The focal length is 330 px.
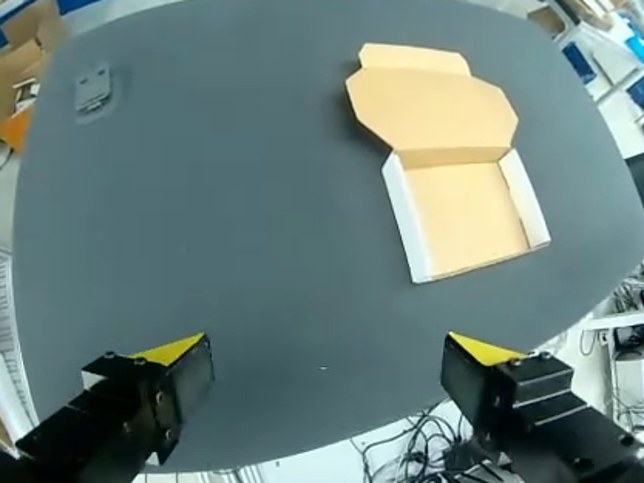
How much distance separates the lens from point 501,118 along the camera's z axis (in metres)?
0.401

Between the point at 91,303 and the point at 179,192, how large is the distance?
0.544 feet

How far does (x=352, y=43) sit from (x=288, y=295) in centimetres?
39.4

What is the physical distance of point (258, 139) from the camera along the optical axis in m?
0.374

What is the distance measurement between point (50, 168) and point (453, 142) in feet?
1.769

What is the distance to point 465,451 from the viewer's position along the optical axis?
905mm

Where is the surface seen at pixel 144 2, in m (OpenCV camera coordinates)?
(-1.113, -1.465, 1.372)

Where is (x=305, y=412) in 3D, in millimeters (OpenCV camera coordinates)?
(-18, 177, 301)

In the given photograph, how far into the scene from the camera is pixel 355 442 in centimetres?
88.8

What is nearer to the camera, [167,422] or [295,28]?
[167,422]

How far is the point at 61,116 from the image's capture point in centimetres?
34.1

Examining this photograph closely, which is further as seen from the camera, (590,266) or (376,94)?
(590,266)

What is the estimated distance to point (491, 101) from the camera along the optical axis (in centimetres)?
40.8

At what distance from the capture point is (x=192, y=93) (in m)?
0.380

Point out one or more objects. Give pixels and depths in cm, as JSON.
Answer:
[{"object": "box", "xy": [462, 190], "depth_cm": 39.7}]

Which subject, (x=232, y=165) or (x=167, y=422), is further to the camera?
(x=232, y=165)

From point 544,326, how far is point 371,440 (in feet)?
2.481

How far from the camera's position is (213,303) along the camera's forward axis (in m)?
0.317
